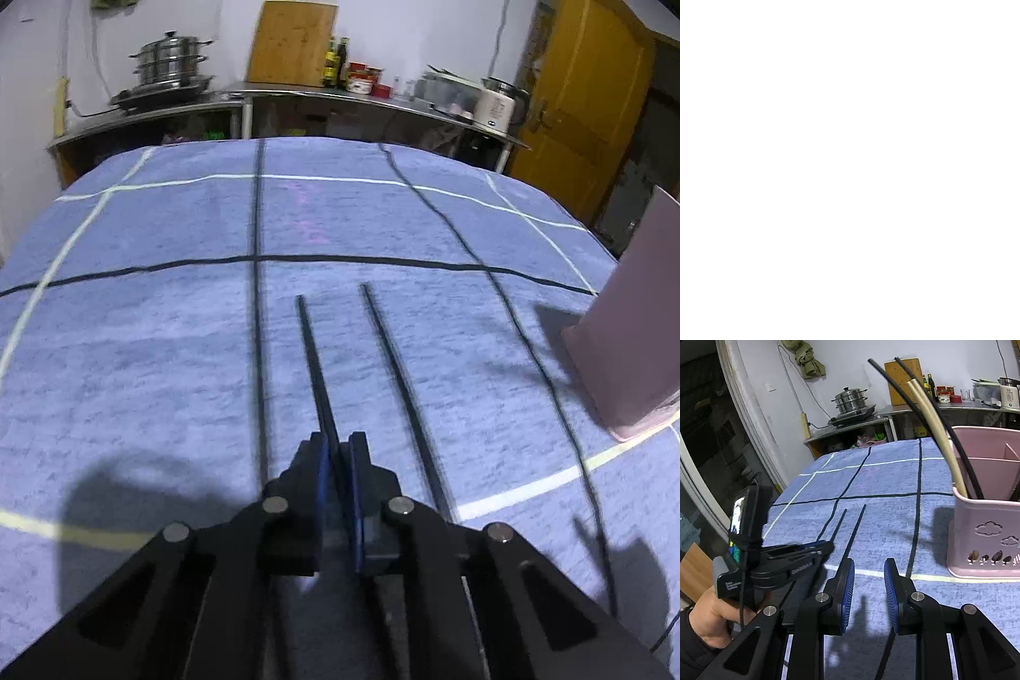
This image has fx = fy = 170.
### Can you tell me which is farther away, pixel 856,545 or the pink utensil basket located at 1015,534?
pixel 856,545

### What's the depth of pixel 977,603 in this frame, in cm? Digits only.
12.2

### What's the range from the camera to pixel 913,618, in cm? Digits only.
6.1

### Please compare pixel 878,466 and pixel 769,448 and say which is nearer to the camera.
pixel 878,466

### Tell me the distance from the camera to pixel 963,467. Measure in cm. Digits only.
12.3

### What is the depth value of pixel 1006,572, in cm? Digits only.
12.2

### how far pixel 856,545 from the pink utensil basket located at 1015,534
Measure in cm. Digits only.
20.8

